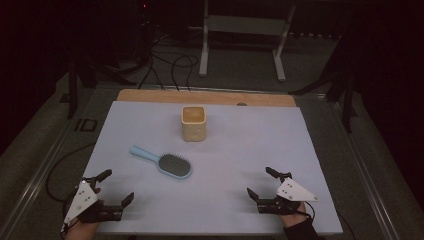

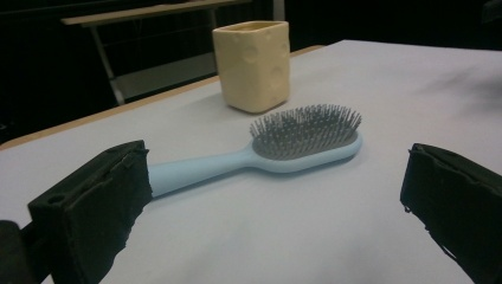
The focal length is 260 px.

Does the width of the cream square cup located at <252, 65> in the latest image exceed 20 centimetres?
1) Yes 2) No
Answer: 2
